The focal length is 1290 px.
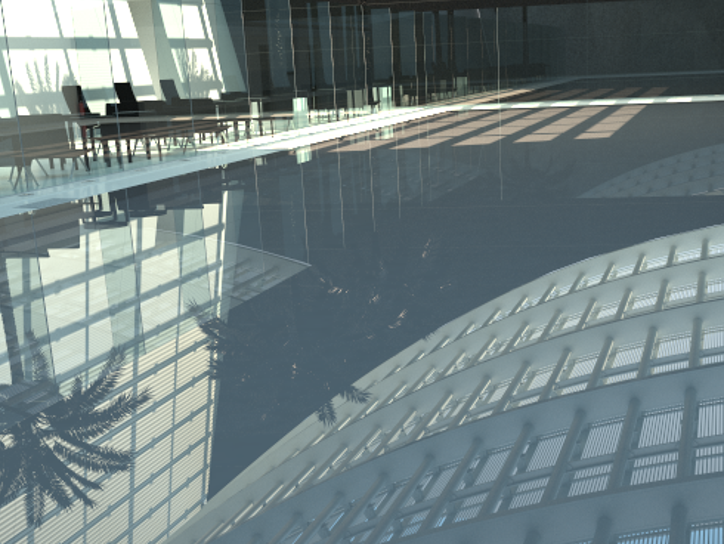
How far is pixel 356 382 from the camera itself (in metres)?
6.11

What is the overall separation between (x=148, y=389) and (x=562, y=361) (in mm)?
2003

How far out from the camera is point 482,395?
18.8 feet

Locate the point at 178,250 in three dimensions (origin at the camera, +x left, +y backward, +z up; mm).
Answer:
(1537, -11112, 160)

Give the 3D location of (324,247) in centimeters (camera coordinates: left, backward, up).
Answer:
(31, -1083, 19)

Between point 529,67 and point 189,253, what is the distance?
1153 inches

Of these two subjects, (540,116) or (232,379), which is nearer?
(232,379)

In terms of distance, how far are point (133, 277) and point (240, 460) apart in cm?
501

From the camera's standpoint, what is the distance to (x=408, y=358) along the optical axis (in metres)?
6.56

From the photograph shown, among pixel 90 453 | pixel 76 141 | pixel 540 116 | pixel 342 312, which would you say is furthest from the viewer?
pixel 540 116

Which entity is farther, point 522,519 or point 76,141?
point 76,141

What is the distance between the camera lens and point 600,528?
157 inches

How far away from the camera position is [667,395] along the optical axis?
18.2 feet

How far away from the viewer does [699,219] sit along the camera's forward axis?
11383 mm

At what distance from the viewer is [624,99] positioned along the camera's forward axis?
126 ft

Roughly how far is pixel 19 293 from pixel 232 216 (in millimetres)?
4395

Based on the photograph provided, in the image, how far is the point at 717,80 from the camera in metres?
37.6

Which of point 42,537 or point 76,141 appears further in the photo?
point 76,141

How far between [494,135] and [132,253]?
1493cm

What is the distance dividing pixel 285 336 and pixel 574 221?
5073 mm

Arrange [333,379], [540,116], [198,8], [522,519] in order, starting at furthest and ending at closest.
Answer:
1. [540,116]
2. [198,8]
3. [333,379]
4. [522,519]

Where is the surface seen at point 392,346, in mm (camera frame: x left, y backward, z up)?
(-159, -6858, -393)

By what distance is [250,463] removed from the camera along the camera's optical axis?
16.1 ft
